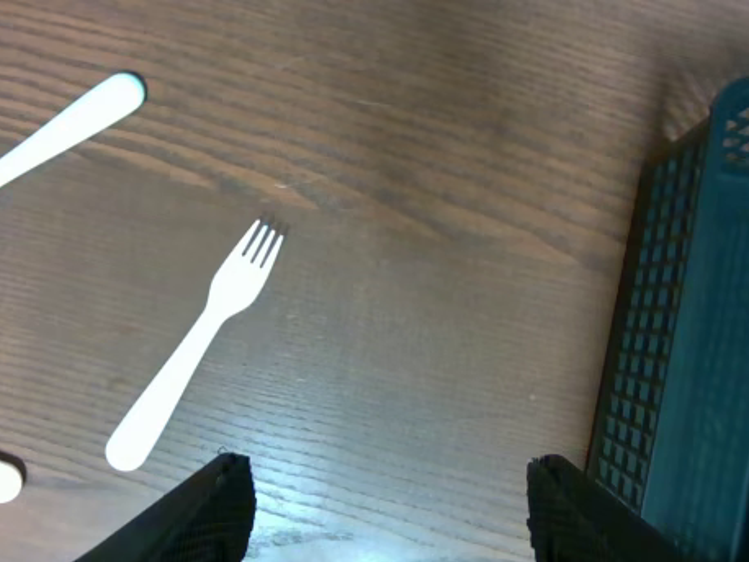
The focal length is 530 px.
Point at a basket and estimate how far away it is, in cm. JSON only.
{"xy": [744, 443], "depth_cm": 31.9}
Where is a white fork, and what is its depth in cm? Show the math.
Pixel: (239, 280)
Opposite edges: (115, 466), (274, 228)
Span in pixels = sqrt((274 - 115)**2 + (466 - 228)**2) = 286 px
True span ~ 16.3 cm
Distance = focal length * true span / span in pixels = 530 * 16.3 / 286 = 30.2 cm
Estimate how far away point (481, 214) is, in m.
0.319
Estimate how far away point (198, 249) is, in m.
0.307
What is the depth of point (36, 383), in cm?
30.0
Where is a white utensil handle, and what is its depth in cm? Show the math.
Pixel: (134, 438)
Opposite edges: (115, 468), (208, 314)
Span in pixels = sqrt((208 - 115)**2 + (468 - 314)**2) = 180 px
True span ~ 10.2 cm
Distance = focal length * true span / span in pixels = 530 * 10.2 / 180 = 30.0 cm
